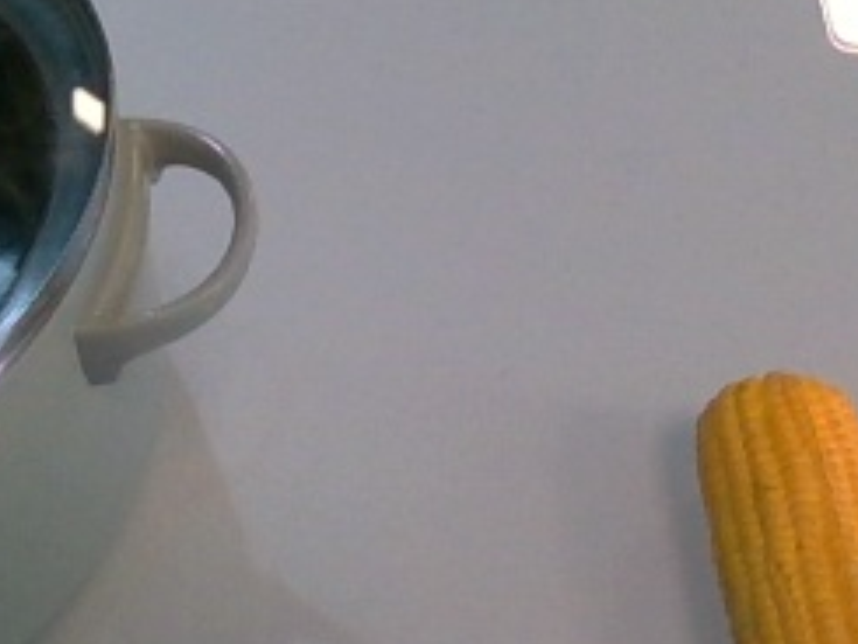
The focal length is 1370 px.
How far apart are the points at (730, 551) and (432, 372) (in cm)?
13.2
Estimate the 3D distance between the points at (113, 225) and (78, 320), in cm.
2.7
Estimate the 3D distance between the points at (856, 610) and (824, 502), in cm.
3.2
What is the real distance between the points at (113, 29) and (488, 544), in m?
0.20
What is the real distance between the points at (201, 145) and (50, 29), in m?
0.06
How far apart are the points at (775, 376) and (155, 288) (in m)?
0.20
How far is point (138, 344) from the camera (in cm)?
34.5
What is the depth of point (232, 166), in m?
0.38
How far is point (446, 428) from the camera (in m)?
0.47
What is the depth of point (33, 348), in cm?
32.3
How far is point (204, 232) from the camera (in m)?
0.36
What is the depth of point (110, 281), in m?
0.35
